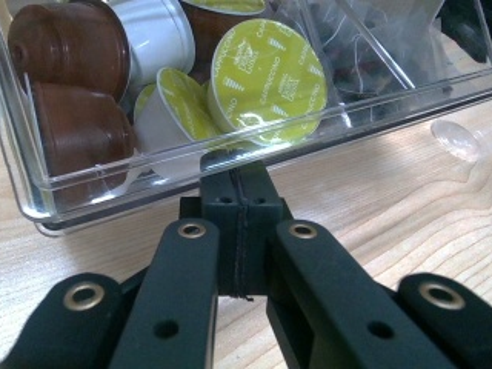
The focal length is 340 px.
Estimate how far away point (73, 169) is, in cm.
10.7
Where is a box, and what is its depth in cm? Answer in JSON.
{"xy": [417, 57], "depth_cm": 21.1}
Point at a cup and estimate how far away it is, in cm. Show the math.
Position in the image: (152, 19)
Edge pixels: (130, 42), (190, 27)
Span in the image = √((190 - 130)² + (42 - 27)²) = 62 px
Actual span ≈ 2.8 cm
Distance from the camera = focal length × actual span / span in the image = 340 × 2.8 / 62 = 15.4 cm
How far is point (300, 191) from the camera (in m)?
0.23
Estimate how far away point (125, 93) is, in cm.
15.0
